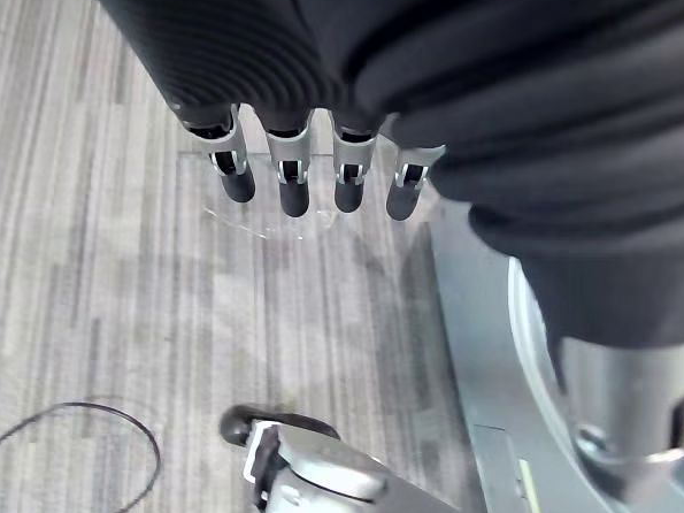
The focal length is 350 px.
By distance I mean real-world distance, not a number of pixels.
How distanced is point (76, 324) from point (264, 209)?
35.9 cm

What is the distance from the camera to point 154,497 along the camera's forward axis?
1.710 feet

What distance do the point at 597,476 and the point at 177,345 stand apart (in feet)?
1.917

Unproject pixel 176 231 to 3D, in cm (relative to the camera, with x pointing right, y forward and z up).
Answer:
(-30.1, 64.6, 4.4)

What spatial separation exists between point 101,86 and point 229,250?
0.433 m

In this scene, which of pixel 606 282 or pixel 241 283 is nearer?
pixel 606 282

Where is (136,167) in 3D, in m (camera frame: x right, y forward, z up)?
(-0.387, 0.675, 0.167)

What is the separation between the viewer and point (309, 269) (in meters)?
0.654

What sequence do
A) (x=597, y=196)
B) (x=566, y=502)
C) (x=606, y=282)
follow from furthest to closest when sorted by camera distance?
(x=566, y=502)
(x=606, y=282)
(x=597, y=196)

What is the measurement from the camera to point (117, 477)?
522mm

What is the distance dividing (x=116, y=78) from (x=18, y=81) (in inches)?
7.00

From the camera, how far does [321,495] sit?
1.009 feet

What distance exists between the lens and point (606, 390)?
0.128m

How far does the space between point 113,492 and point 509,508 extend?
22.79 inches

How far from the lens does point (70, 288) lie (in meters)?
0.595

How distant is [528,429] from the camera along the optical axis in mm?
420

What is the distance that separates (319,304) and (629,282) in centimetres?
55.8

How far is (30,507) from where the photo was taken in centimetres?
49.6

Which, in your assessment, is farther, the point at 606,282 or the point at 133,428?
the point at 133,428

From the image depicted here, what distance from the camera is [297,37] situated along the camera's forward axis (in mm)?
61

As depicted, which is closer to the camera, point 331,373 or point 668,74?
point 668,74

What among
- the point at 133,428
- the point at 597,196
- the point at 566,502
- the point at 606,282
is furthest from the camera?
the point at 133,428

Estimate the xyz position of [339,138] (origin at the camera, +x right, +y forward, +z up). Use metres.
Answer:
(-0.001, 0.138, 0.046)
